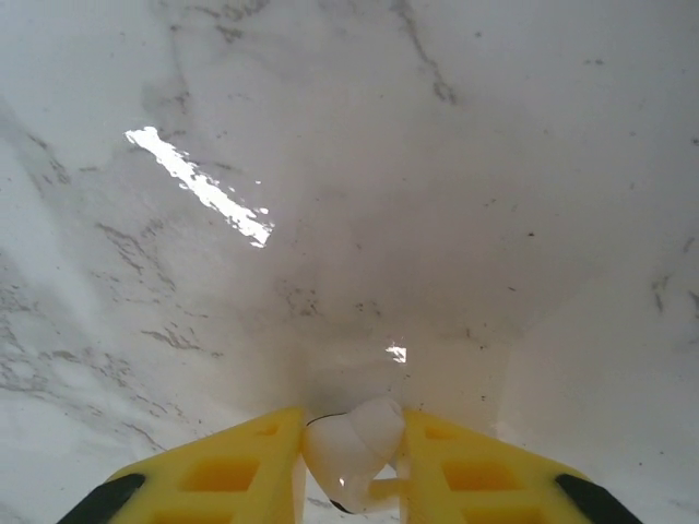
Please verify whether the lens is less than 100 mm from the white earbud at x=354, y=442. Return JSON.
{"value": true}
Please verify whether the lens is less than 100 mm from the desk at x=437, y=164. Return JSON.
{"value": true}
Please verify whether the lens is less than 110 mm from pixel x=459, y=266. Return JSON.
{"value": true}
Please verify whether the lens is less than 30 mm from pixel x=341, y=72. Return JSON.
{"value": false}
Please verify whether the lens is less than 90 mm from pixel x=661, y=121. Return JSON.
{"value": true}
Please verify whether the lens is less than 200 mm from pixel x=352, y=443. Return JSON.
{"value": true}
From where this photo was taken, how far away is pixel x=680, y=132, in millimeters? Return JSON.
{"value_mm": 62}
